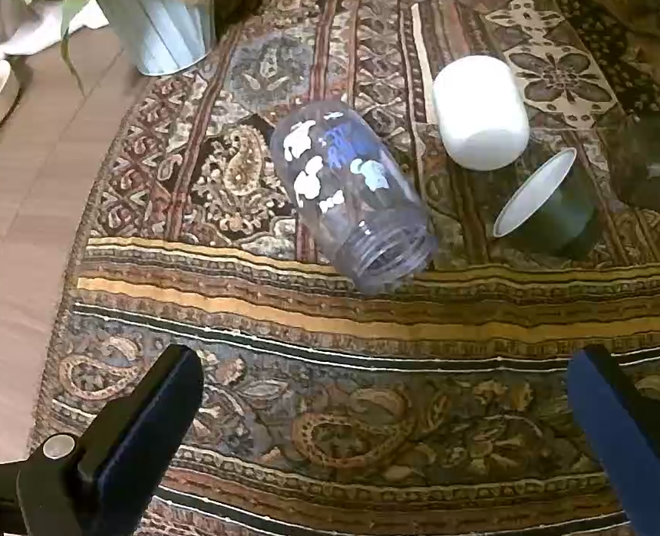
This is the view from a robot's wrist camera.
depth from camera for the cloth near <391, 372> 26.8 cm
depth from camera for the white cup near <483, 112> 29.6 cm
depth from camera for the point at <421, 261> 28.0 cm
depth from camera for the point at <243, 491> 24.1 cm
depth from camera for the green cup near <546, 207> 25.6 cm
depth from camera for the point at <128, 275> 32.3 cm
